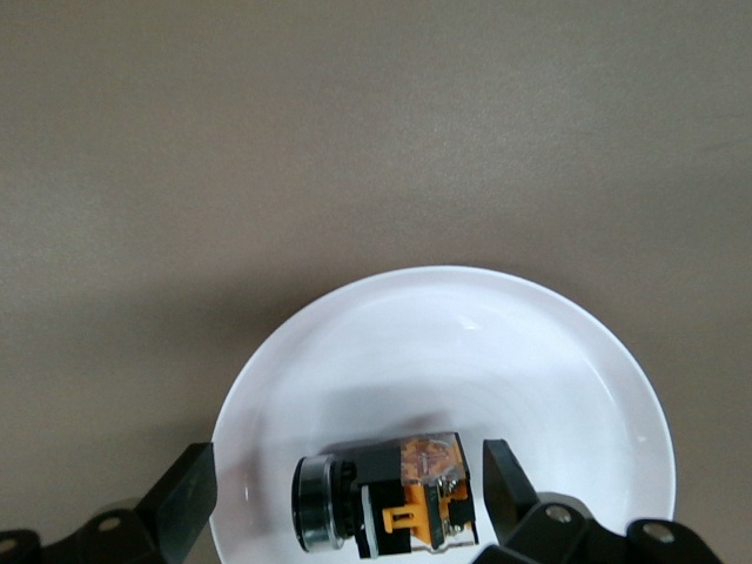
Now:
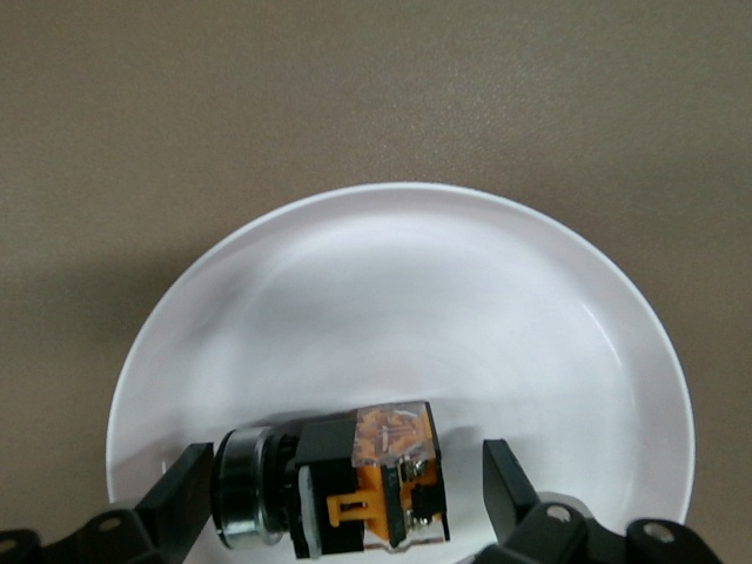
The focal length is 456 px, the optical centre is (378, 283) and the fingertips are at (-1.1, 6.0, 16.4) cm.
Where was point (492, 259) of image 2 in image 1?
[504, 316]
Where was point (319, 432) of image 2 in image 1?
[372, 459]
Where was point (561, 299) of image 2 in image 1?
[559, 345]
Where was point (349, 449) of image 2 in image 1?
[398, 472]
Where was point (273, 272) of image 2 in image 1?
[332, 331]
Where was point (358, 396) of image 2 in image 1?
[401, 428]
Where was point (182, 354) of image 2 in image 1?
[263, 396]
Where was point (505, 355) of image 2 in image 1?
[517, 391]
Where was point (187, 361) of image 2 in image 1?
[266, 402]
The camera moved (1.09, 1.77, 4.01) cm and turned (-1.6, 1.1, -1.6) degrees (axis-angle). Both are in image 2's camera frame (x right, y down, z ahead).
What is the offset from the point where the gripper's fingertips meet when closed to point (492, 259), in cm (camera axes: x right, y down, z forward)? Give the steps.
Match in image 1: (504, 316)
Lens distortion: small
Without the rotation = (504, 316) rotated by (1.6, -1.1, 1.6) degrees = (494, 306)
Disparity in y = 306 − 259 = 47 px
Pixels from centre = 306 − 283 = 23 px
Depth = (focal length × move down − pixels from centre × move ahead) ÷ disparity = (456 × 1.77 − 23 × 4.01) ÷ 47 = (807.12 − 92.23) ÷ 47 = 714.89 ÷ 47 = 15.2 cm
Right of the camera = (x − centre x) × depth ÷ focal length = (492 − 378) × 15.2 ÷ 456 = 3.8 cm
Down from the camera = (y − centre y) × depth ÷ focal length = (259 − 283) × 15.2 ÷ 456 = -0.8 cm
From the fingertips = (right, down, depth) − fingertips = (3.8, -0.8, 15.2) − (-1.1, 6.0, 16.4) = (4.9, -6.8, -1.2) cm
Between the fingers? no
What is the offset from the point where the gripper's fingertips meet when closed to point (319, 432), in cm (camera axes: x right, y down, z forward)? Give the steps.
Match in image 1: (372, 459)
Lens distortion: small
Without the rotation = (372, 459) rotated by (1.6, -1.1, 1.6) degrees = (359, 444)
Disparity in x = 359 − 319 = 40 px
Pixels from centre = 359 − 378 = -19 px
Depth = (focal length × move right − pixels from centre × move ahead) ÷ disparity = (456 × 1.09 − (-19) × 4.01) ÷ 40 = (497.04 − (-76.19)) ÷ 40 = 573.23 ÷ 40 = 14.3 cm
Right of the camera = (x − centre x) × depth ÷ focal length = (319 − 378) × 14.3 ÷ 456 = -1.9 cm
Down from the camera = (y − centre y) × depth ÷ focal length = (432 − 283) × 14.3 ÷ 456 = 4.7 cm
From the fingertips = (right, down, depth) − fingertips = (-1.9, 4.7, 14.3) − (-1.1, 6.0, 16.4) = (-0.8, -1.3, -2.1) cm
Between the fingers? maybe
